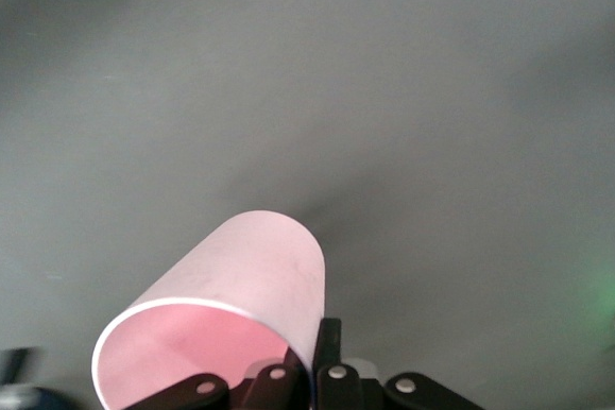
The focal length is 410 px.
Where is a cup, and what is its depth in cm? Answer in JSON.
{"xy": [243, 277], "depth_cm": 15.5}
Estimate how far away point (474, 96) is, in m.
0.535
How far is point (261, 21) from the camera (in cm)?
51.2
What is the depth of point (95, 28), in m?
0.524
